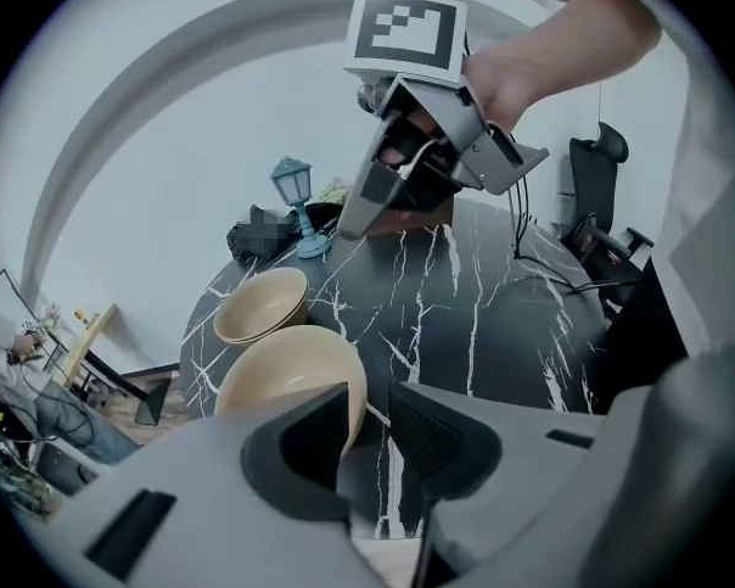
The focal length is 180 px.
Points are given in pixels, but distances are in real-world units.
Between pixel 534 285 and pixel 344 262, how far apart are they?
297 millimetres

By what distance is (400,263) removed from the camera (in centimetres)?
28.8

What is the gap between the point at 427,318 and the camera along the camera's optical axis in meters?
0.198

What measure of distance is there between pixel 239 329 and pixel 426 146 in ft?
0.859

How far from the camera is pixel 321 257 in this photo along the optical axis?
34.7cm

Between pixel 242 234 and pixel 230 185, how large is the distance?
1.162 ft

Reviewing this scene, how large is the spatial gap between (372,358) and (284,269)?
160 mm

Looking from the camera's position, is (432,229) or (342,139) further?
(342,139)

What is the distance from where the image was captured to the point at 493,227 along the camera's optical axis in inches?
13.62

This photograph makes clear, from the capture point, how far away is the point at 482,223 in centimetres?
36.4

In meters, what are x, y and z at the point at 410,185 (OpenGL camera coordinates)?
(0.038, 0.094, -0.144)

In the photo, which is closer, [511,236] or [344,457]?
[344,457]

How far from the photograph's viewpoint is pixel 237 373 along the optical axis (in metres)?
0.126

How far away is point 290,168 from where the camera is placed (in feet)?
0.829

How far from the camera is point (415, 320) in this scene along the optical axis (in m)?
0.199

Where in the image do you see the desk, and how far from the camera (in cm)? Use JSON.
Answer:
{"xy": [497, 315], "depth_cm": 18.2}

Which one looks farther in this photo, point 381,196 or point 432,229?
point 432,229

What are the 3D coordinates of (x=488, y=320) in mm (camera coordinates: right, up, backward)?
(133, -29, -180)
